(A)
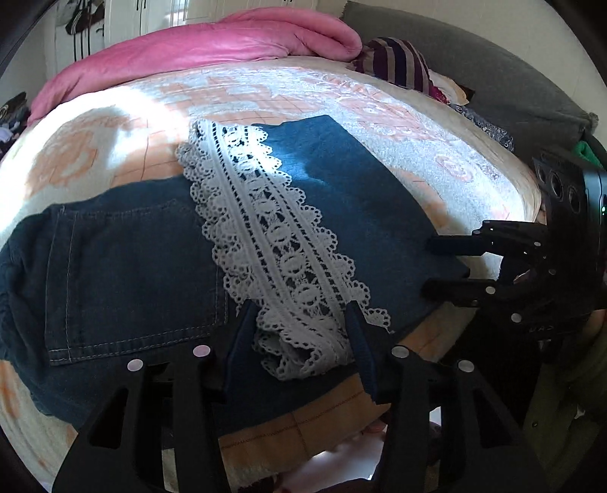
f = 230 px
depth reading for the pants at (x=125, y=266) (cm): 10.8
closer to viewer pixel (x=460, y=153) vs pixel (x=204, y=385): pixel (x=204, y=385)
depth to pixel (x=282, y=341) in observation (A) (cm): 9.8
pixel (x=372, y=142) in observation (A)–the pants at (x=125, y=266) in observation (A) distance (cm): 30.8
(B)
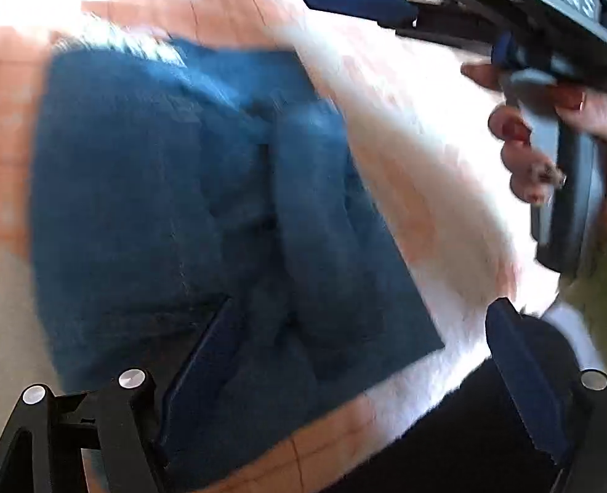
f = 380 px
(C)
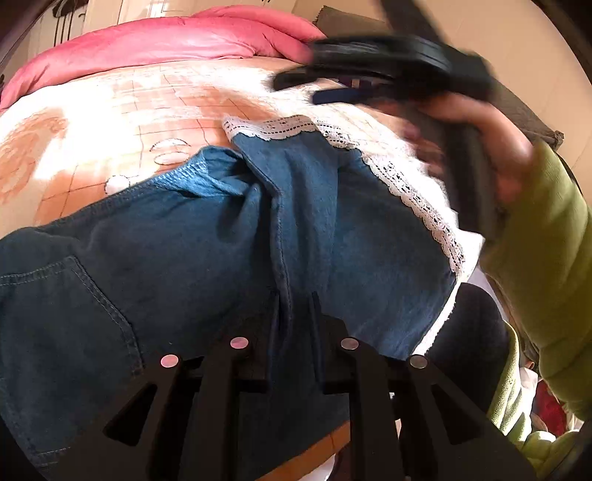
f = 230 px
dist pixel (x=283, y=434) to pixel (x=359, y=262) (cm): 12.8
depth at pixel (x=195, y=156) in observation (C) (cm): 14.2
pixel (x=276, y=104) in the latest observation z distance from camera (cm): 35.4
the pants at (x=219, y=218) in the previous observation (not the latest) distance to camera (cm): 16.7
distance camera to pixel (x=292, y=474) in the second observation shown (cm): 14.3
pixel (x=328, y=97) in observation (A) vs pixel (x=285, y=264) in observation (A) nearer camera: pixel (x=285, y=264) in observation (A)
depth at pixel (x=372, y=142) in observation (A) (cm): 28.3
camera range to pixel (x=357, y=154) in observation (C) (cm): 27.9
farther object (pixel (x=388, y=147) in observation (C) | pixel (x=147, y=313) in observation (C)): pixel (x=388, y=147) in observation (C)
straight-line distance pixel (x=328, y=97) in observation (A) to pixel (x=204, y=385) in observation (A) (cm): 48.3
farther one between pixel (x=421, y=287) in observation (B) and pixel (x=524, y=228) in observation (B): pixel (x=524, y=228) in observation (B)
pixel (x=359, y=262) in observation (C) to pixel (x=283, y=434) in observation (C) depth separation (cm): 8.3
